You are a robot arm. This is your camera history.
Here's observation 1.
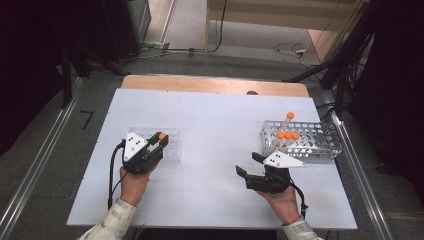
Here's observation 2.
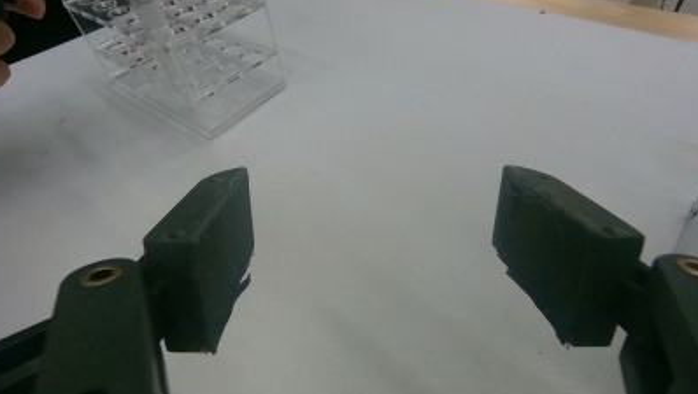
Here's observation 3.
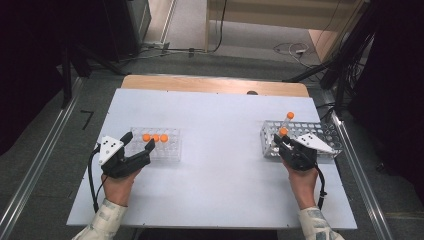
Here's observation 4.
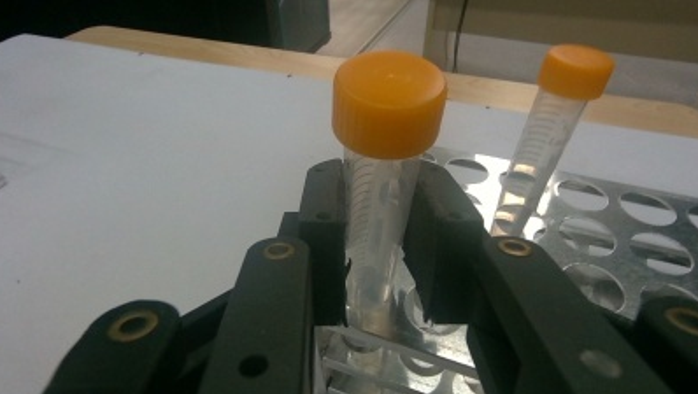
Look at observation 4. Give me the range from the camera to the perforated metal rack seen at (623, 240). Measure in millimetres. 137 mm
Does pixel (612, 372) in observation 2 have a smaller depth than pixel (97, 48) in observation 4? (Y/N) Y
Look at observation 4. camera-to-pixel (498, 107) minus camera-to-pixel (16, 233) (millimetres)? 132 mm
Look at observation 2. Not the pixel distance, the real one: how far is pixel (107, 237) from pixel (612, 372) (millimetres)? 268 mm
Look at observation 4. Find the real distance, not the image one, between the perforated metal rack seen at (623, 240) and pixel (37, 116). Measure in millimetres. 454 mm
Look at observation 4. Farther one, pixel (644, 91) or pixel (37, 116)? Pixel (644, 91)
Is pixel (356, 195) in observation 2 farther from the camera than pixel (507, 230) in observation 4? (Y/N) Y
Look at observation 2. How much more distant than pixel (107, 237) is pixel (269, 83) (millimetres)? 88 mm
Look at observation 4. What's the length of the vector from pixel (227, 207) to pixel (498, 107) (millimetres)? 276 mm
